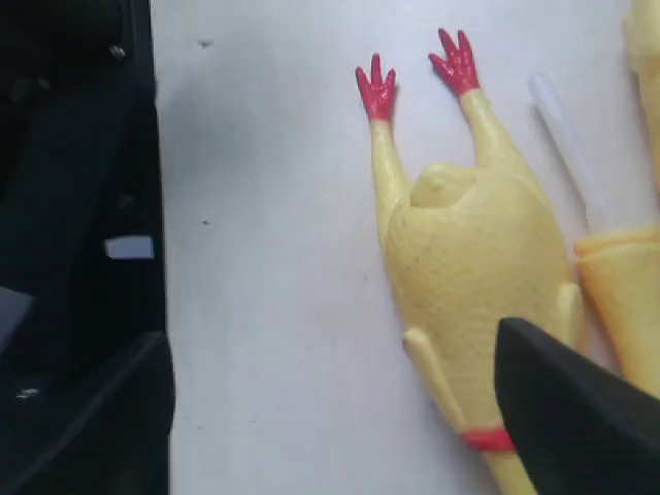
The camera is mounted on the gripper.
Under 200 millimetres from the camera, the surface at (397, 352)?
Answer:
no
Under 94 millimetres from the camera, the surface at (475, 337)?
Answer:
no
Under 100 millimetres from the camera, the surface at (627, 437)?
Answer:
yes
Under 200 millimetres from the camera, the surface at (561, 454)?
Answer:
yes
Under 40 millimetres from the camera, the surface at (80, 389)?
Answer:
no
